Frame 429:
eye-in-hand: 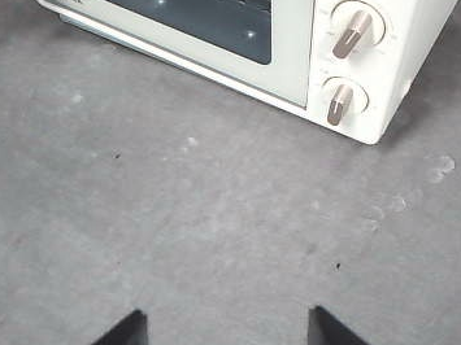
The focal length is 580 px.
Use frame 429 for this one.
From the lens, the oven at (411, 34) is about 37.6 centimeters away.
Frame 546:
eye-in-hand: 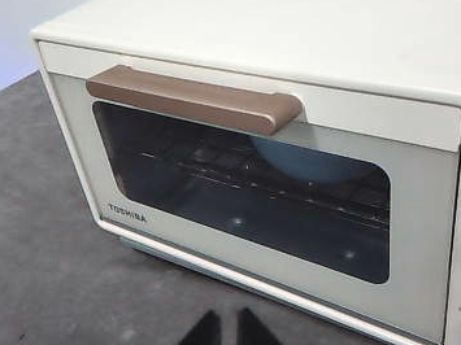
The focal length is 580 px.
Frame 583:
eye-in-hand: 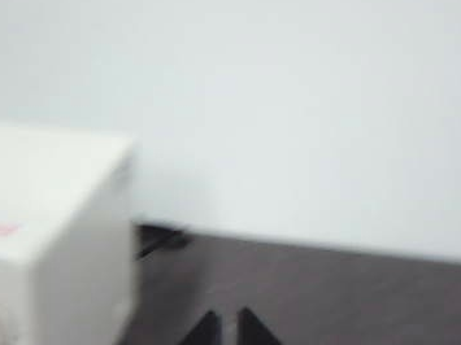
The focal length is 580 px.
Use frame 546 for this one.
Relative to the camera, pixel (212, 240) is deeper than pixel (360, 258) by 8.0 centimeters.
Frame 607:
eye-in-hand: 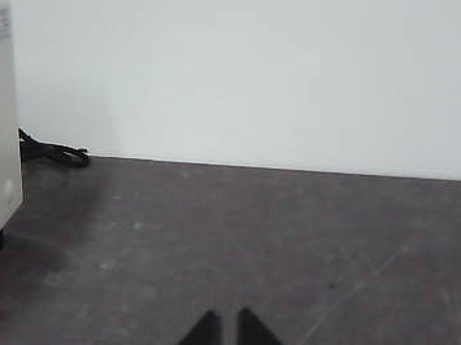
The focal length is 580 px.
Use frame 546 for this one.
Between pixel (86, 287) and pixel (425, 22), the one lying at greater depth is pixel (86, 287).
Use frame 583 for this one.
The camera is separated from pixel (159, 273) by 68.0 centimeters.
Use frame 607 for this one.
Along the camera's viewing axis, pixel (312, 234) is 57.8 centimeters out.
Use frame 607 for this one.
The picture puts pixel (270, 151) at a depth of 74.3 centimeters.
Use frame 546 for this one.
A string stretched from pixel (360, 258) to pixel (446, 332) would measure 6.2 centimeters.
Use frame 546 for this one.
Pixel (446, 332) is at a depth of 33.0 centimeters.
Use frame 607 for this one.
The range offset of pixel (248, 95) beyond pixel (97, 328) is 31.5 centimeters.
